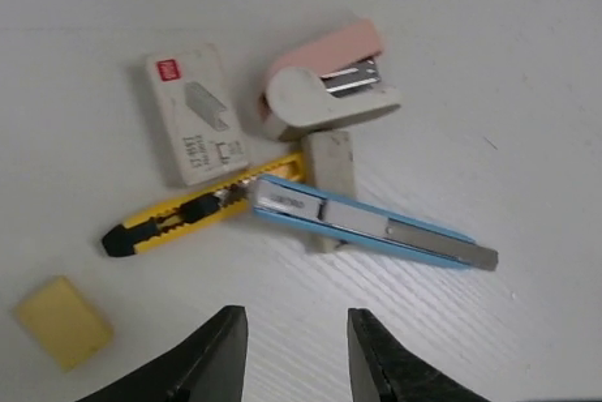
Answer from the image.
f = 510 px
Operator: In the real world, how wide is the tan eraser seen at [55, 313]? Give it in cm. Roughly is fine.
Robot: 3
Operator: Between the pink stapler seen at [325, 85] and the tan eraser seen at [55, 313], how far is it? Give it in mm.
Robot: 144
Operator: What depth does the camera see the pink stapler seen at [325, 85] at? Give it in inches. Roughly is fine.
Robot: 9
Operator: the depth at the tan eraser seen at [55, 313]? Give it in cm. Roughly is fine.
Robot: 20
